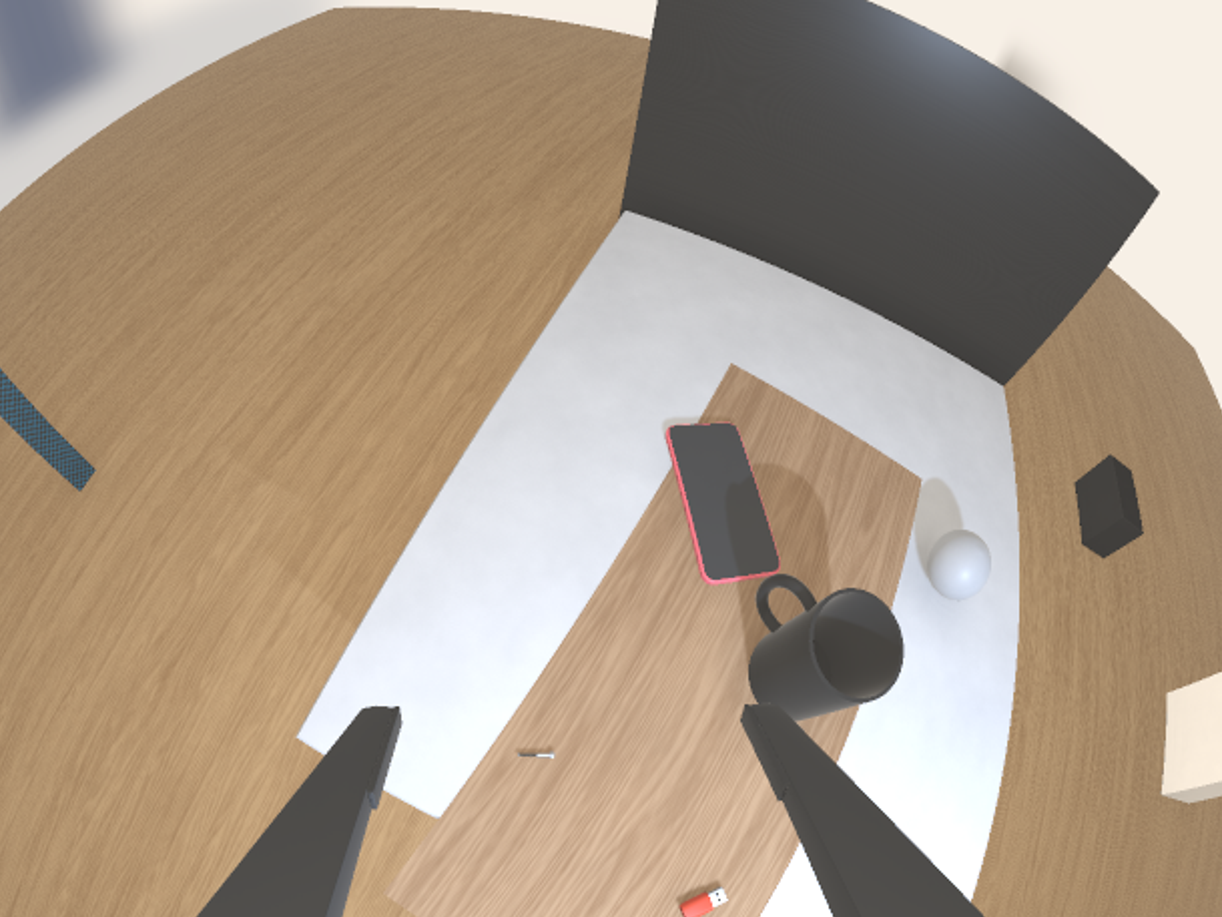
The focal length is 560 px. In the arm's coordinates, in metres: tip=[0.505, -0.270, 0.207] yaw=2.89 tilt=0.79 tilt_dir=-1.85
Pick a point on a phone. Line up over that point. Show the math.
Phone: at (721, 502)
Spot straight below the gripper: (527, 753)
Offset right in the picture ≈ 0.162 m
Offset up in the picture ≈ 0.204 m
Picture right, in the arm's axes = (cos(yaw), sin(yaw)) = (cos(2.89), sin(2.89)) = (-0.969, 0.249)
Picture up, in the arm's axes = (-sin(yaw), cos(yaw)) = (-0.249, -0.969)
Move = offset right * picture right + offset up * picture up = 0.162 * (-0.969, 0.249) + 0.204 * (-0.249, -0.969) = (-0.208, -0.157) m
Goal = tip + move = (0.505, -0.270) + (-0.208, -0.157) = (0.297, -0.427) m
Distance to move = sqrt((-0.208)^2 + (-0.157)^2) = 0.261 m
Already lined up (within 0.02 m)? 0.261 >= 0.02, so no
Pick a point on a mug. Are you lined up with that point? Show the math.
Mug: at (841, 645)
Spot straight below the gripper: (527, 753)
Offset right in the picture ≈ 0.244 m
Offset up in the picture ≈ 0.069 m
Picture right, in the arm's axes = (cos(yaw), sin(yaw)) = (cos(2.89), sin(2.89)) = (-0.969, 0.249)
Picture up, in the arm's axes = (-sin(yaw), cos(yaw)) = (-0.249, -0.969)
Move = offset right * picture right + offset up * picture up = 0.244 * (-0.969, 0.249) + 0.069 * (-0.249, -0.969) = (-0.254, -0.006) m
Goal = tip + move = (0.505, -0.270) + (-0.254, -0.006) = (0.251, -0.276) m
Distance to move = sqrt((-0.254)^2 + (-0.006)^2) = 0.254 m
Lined up (within 0.02 m)? 0.254 >= 0.02, so no
